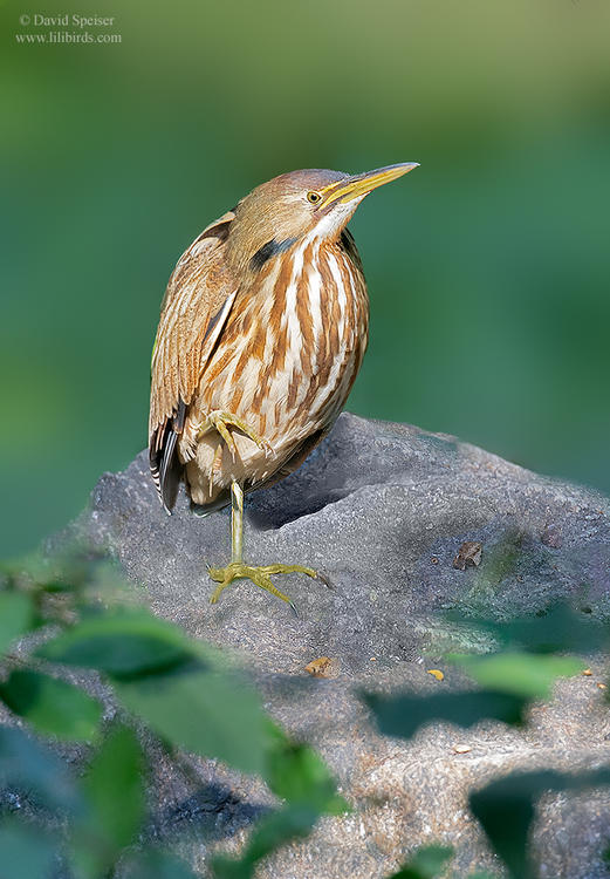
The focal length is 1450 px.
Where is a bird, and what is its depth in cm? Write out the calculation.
Pixel: (258, 348)
Edge pixels: (212, 601), (314, 169)
Size in pixels = sqrt((314 - 212)**2 + (601 - 169)**2) = 444 px
True size ~ 45.1 cm
Depth = focal length * true size / size in pixels = 1450 * 45.1 / 444 = 147.3 cm
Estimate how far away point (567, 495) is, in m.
1.676
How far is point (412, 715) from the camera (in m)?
0.746
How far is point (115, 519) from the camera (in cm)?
171.8
